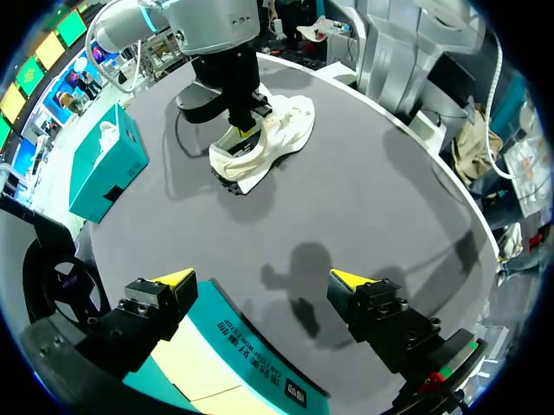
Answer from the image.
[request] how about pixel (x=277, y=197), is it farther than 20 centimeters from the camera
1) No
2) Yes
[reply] 2)
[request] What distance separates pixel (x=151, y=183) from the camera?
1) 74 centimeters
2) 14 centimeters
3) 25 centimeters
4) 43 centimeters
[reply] 4)
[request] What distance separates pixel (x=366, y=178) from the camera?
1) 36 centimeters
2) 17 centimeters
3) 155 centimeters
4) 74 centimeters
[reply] 1)
